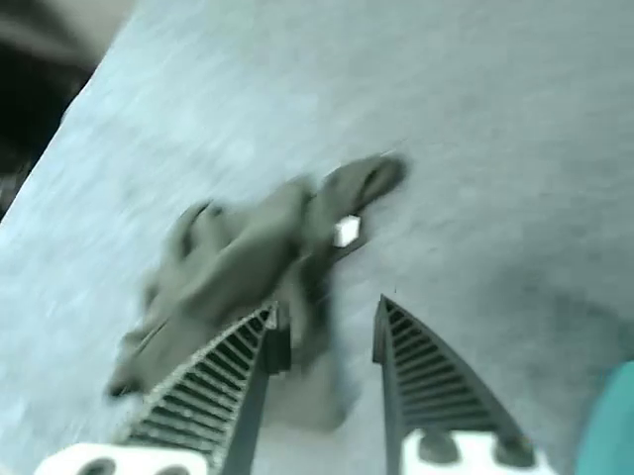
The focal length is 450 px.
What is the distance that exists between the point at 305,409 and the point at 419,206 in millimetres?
150

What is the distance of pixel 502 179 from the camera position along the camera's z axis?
11.69 inches

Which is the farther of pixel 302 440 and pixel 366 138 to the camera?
pixel 366 138

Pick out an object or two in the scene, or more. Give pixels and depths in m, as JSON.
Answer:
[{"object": "dark garment", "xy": [249, 257], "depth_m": 0.249}]

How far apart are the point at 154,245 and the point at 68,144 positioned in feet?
0.428

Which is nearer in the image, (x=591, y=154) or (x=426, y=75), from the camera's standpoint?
(x=591, y=154)

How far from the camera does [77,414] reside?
32.1 centimetres

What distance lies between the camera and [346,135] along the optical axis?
33.2 cm

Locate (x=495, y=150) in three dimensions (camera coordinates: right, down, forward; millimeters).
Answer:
(122, -60, 303)

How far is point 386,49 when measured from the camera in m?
0.343

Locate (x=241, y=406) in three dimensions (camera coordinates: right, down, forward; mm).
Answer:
(-15, 33, 90)

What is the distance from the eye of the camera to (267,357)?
11.6cm

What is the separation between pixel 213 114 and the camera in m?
0.362

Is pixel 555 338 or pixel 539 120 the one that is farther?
pixel 539 120

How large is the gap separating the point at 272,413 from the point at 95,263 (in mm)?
187

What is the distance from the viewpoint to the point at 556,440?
253 millimetres

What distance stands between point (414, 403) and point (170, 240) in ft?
0.704

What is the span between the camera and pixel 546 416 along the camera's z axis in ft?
0.842
